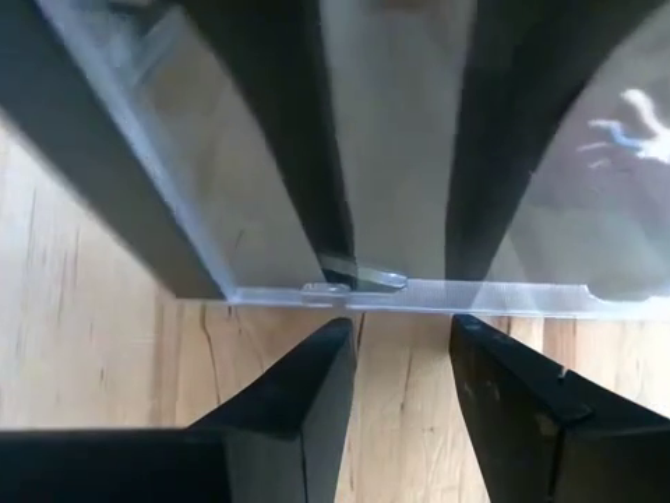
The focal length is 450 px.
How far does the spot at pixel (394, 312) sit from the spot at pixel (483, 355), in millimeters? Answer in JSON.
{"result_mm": 27}

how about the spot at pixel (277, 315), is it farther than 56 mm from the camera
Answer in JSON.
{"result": true}

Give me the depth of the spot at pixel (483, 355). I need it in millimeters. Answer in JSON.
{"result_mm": 81}

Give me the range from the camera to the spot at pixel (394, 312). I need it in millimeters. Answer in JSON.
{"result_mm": 104}

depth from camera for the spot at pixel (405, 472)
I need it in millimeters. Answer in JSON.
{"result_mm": 104}

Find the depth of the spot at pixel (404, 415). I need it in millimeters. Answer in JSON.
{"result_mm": 104}

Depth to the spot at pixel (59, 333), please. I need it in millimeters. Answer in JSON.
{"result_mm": 102}

